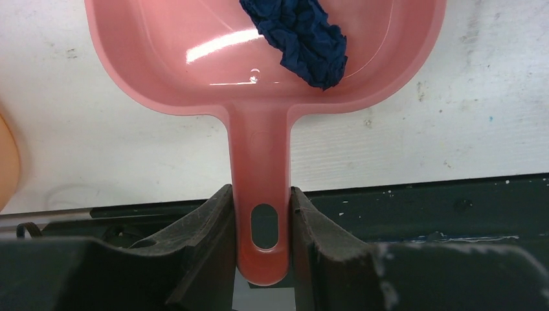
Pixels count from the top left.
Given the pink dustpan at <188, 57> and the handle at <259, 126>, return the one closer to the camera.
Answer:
handle
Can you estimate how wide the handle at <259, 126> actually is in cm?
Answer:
2.4
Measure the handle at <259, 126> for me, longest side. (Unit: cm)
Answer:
7.9
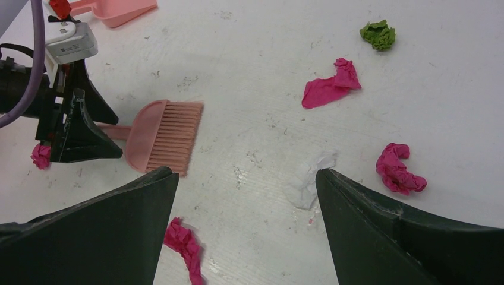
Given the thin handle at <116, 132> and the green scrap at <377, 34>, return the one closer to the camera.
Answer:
green scrap
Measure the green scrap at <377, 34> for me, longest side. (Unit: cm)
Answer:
4.6
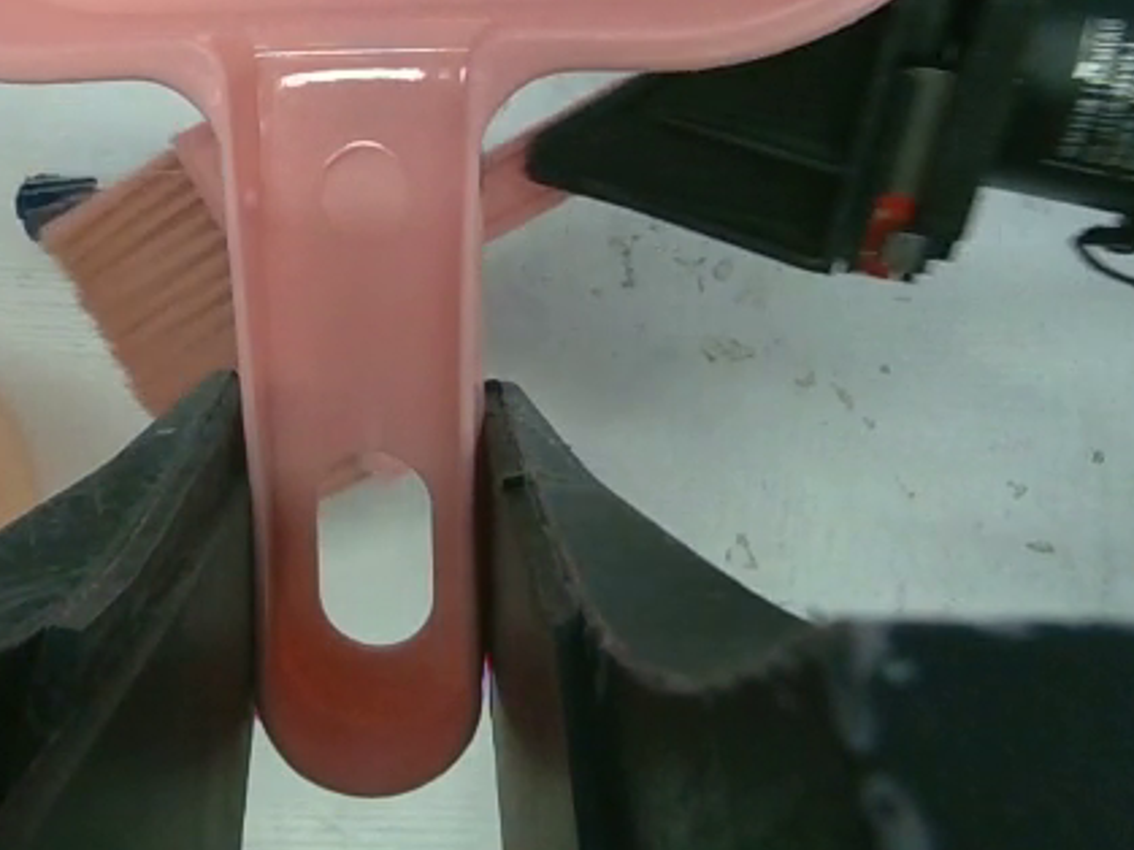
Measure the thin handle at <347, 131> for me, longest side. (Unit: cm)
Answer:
7.7
